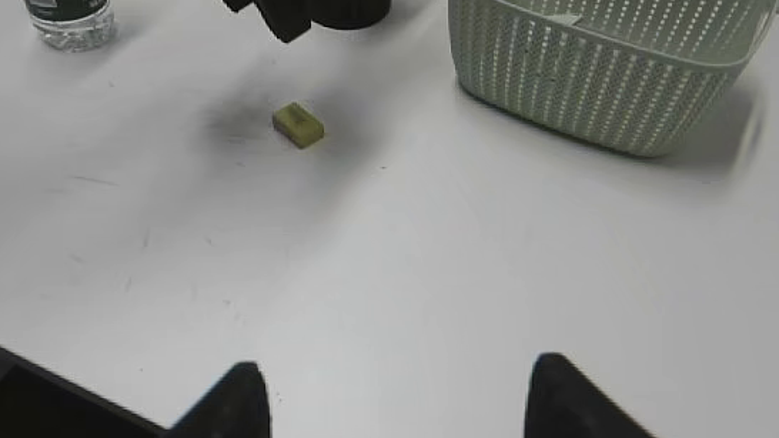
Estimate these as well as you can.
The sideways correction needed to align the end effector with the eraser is 0.064 m to the left.
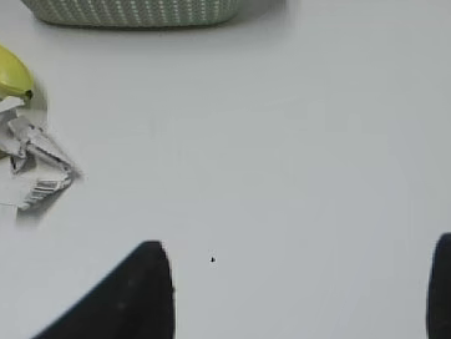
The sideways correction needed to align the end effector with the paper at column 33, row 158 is 0.179 m to the left.
